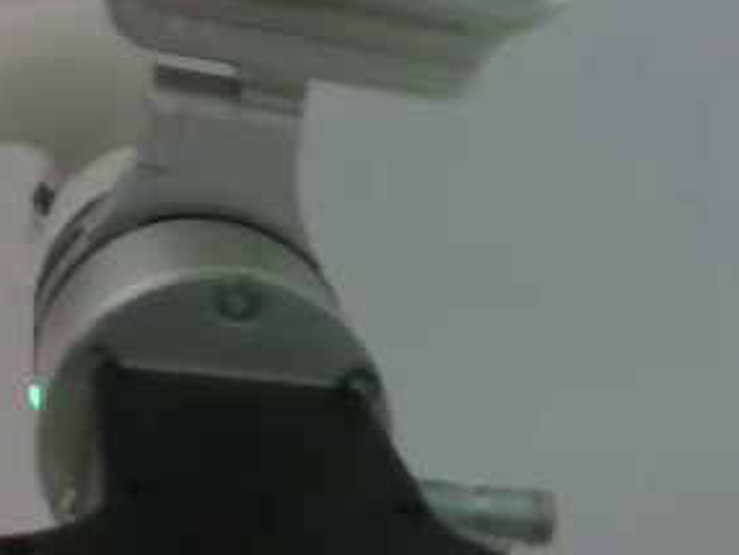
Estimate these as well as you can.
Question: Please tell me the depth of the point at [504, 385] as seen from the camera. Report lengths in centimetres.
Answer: 74.7 centimetres

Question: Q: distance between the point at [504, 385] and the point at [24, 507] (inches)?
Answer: 8.8 inches

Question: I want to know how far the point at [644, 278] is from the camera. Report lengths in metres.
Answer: 0.751 metres

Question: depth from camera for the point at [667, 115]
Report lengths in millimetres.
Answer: 740 millimetres

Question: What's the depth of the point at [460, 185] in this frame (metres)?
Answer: 0.729 metres

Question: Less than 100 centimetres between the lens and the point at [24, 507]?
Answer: yes

